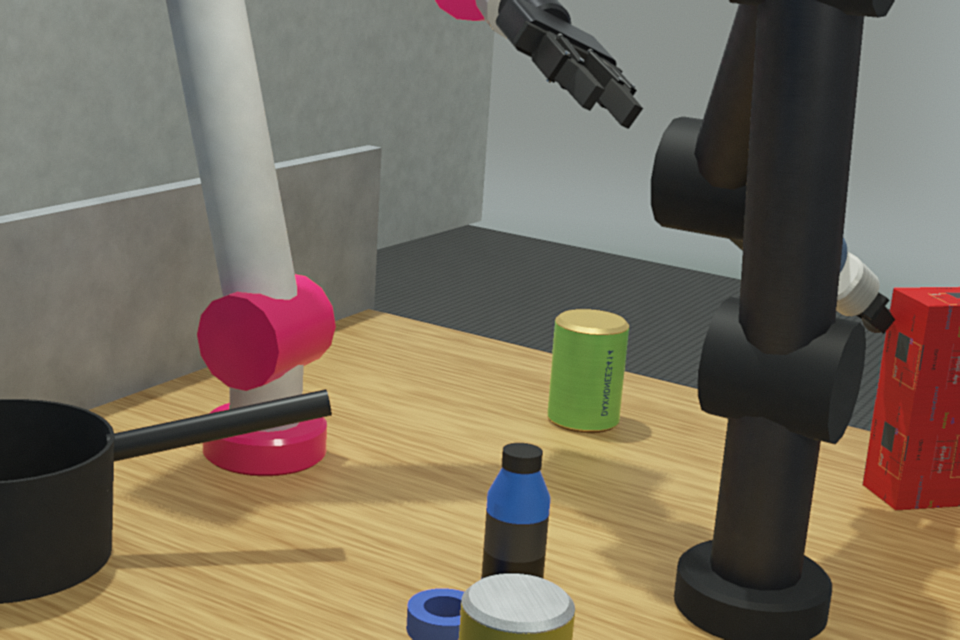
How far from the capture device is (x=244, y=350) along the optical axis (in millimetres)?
1228

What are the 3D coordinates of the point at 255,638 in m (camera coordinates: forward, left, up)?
(0.986, 0.157, -0.223)

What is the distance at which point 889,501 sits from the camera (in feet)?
4.212

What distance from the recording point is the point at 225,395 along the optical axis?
4.741 feet

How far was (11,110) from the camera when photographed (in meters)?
4.122

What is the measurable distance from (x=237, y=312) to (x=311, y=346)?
0.259 feet

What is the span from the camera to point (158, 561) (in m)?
1.087

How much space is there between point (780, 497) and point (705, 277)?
479.0cm

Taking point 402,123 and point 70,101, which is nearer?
point 70,101

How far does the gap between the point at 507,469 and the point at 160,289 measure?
55.1 cm

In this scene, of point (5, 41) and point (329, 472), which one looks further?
point (5, 41)

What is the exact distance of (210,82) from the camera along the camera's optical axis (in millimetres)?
1198

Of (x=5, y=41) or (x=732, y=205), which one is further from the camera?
(x=5, y=41)

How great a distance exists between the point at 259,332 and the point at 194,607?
278 mm

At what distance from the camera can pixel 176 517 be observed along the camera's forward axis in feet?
3.817

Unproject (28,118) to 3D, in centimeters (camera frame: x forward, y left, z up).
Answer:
(418.0, 134.2, 59.9)

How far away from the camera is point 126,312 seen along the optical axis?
4.590 feet
